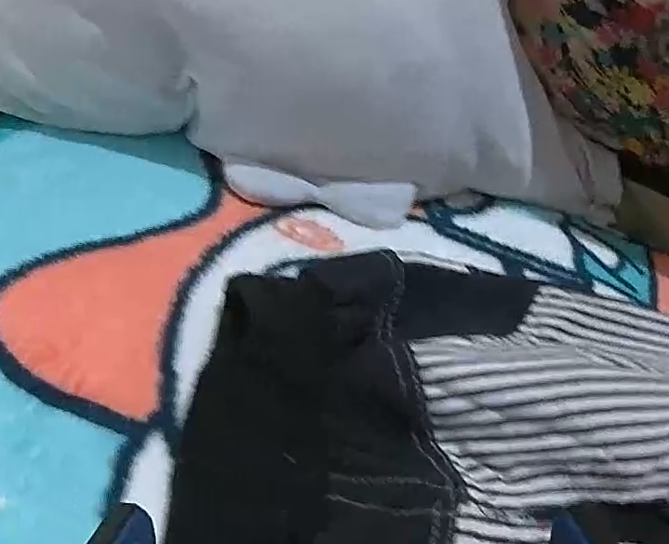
Operator: how far away is the spot at (588,97) from the camera in this shot
Robot: 304 mm
Operator: how far away is the spot at (267,234) from the camera in this shot
Robot: 284 mm
Operator: how far away is the spot at (85,186) from the camera in this shot
Robot: 283 mm
Operator: how far away is the spot at (205,67) from the camera in this shot
Robot: 276 mm
Operator: how far away is the spot at (120,475) from the camera in this shot
Robot: 167 mm
